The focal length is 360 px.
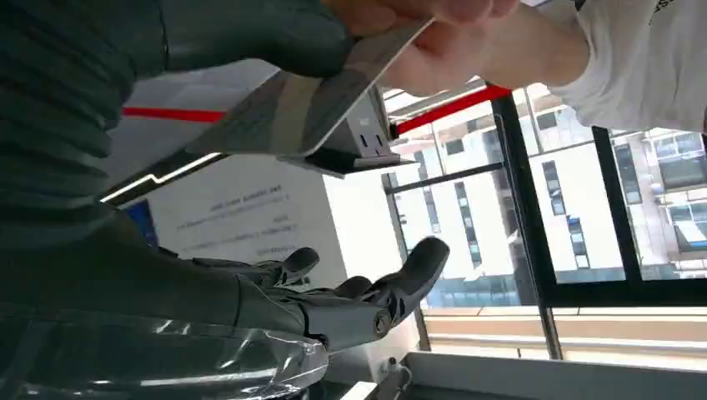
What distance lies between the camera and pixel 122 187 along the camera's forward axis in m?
5.379
